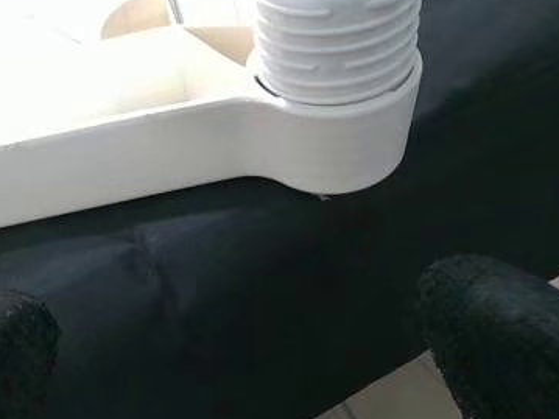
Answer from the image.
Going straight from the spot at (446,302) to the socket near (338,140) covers 113mm.
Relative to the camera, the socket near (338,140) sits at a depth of 204mm.
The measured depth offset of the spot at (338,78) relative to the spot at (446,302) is 91mm.
